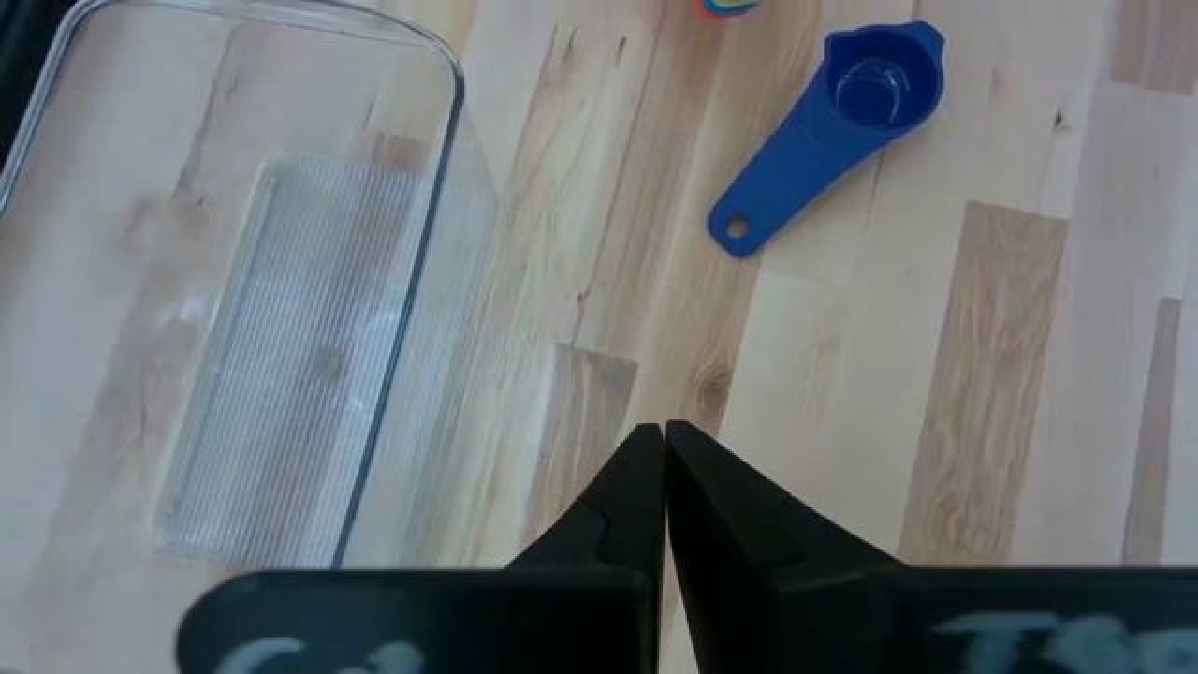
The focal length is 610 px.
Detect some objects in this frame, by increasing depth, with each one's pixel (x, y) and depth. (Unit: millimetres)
colorful plastic object: [873, 87], 286 mm
clear plastic container: [244, 242], 310 mm

